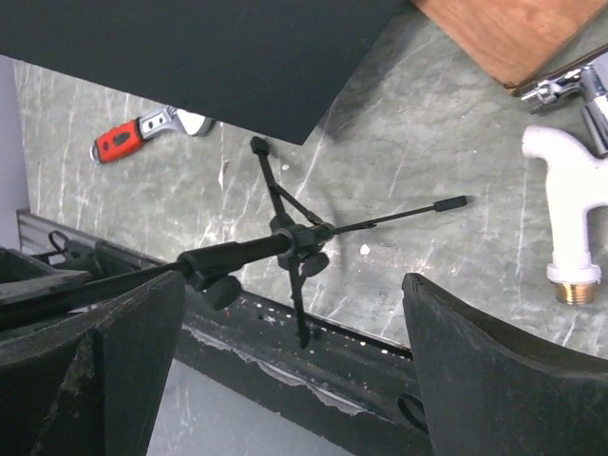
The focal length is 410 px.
Using the small black tripod stand near x=287, y=249 as the anchor, which vertical direction in the image is the red-handled wrench near x=130, y=138? Answer up or down. Answer: up
Is the tool center point of the end effector to the right of the white faucet near x=577, y=185? Answer: nope
quick one: does the white faucet near x=577, y=185 move right or left to get to the red-handled wrench near x=130, y=138? Answer: left
